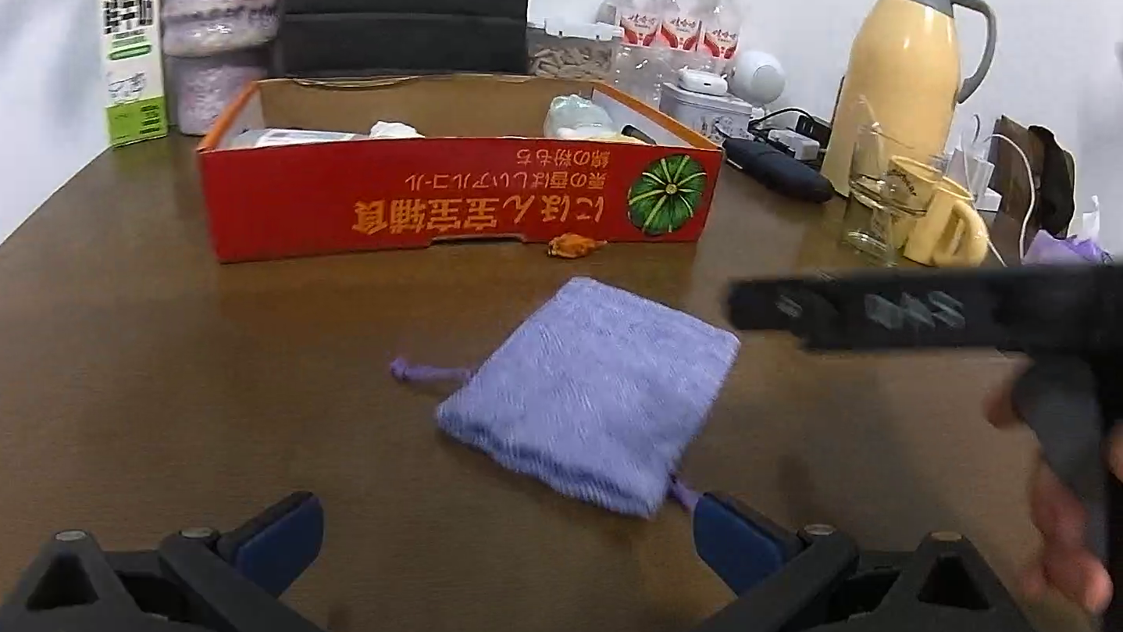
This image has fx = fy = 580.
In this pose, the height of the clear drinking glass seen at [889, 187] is 3.6 in.
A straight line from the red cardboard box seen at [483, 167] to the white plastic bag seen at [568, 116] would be 7.5 in long.
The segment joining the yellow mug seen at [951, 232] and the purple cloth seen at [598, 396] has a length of 16.3 in.
